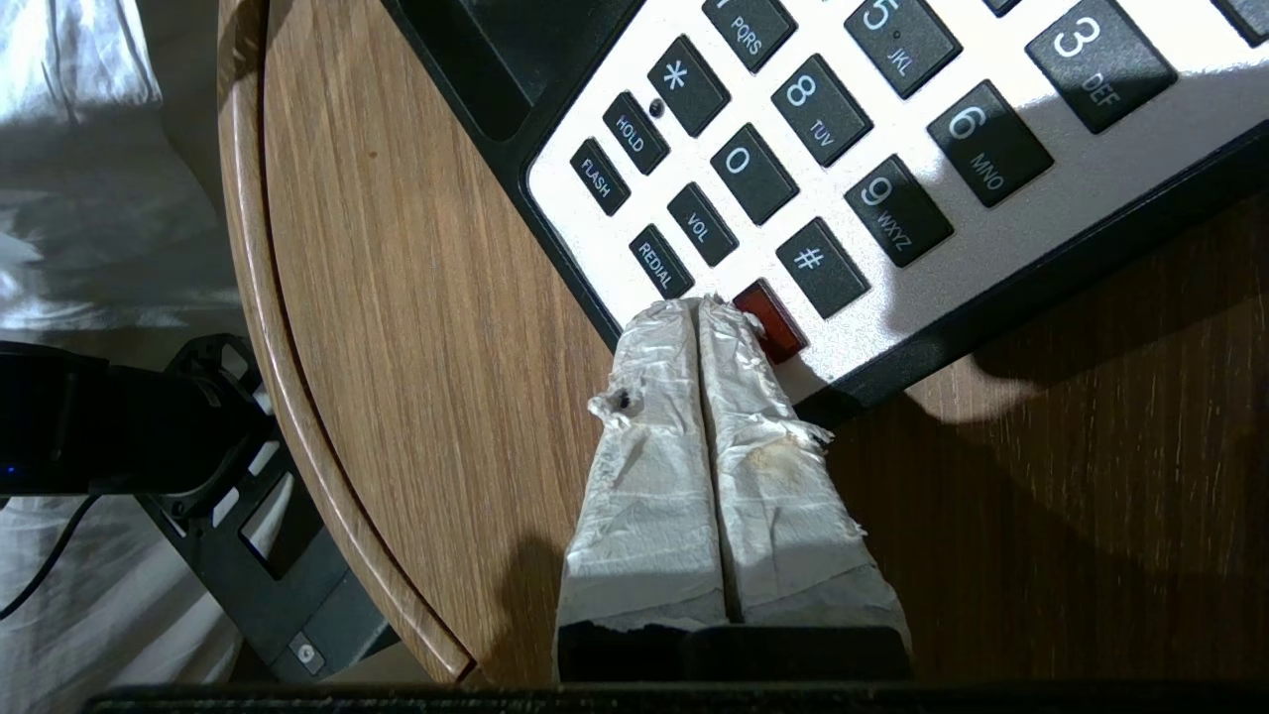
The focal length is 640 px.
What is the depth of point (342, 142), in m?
0.22
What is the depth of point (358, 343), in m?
0.24
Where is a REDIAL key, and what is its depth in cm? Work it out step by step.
Pixel: (659, 263)
Edge pixels: (640, 234), (683, 295)
Span in the image = √((683 − 640)² + (295 − 234)²) = 75 px
True span ≈ 1.5 cm
Depth = focal length × true span / span in the image = 640 × 1.5 / 75 = 12.8 cm
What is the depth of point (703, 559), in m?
0.07
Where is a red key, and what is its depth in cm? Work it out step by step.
Pixel: (770, 318)
Edge pixels: (747, 288), (793, 356)
Span in the image = √((793 − 747)² + (356 − 288)²) = 82 px
True span ≈ 1.5 cm
Depth = focal length × true span / span in the image = 640 × 1.5 / 82 = 11.7 cm
